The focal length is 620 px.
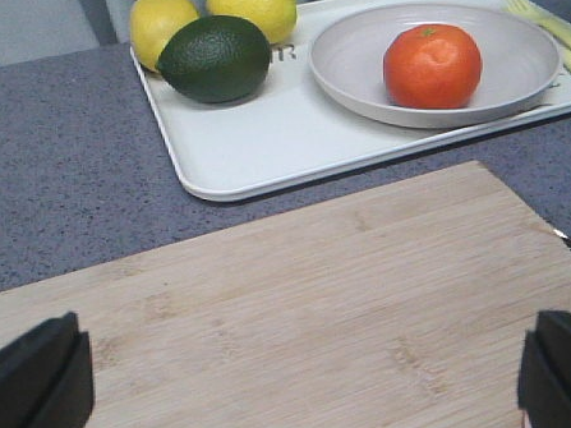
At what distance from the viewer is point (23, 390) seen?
3.41 inches

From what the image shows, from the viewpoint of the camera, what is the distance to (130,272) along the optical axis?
34.5 cm

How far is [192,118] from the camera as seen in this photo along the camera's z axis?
0.492m

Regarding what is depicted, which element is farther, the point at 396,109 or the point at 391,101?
the point at 391,101

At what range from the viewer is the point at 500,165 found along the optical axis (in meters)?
0.426

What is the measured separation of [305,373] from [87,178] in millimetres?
234

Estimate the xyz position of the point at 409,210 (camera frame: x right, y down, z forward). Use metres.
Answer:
(0.074, -0.002, 0.372)

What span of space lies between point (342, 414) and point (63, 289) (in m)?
0.164

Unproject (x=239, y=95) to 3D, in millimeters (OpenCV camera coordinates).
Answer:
(-36, -93, 493)

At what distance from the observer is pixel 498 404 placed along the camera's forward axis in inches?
10.69

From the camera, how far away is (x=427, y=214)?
0.368 meters

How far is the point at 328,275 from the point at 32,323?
0.500 ft

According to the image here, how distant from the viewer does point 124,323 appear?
1.044 feet

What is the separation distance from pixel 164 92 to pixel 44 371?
1.492 feet

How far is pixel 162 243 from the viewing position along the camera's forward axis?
38.5 cm

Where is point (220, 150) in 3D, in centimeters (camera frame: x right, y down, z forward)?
(-4.7, -4.6, 45.5)

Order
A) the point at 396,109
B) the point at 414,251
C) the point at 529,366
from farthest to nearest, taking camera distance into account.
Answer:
the point at 396,109, the point at 414,251, the point at 529,366

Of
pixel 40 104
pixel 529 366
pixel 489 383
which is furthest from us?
pixel 40 104

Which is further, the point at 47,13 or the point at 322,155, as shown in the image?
the point at 47,13

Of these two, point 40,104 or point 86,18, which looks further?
point 86,18

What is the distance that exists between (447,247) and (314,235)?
7.5 centimetres

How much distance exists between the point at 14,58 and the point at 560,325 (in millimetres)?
593

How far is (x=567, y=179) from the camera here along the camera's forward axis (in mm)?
409
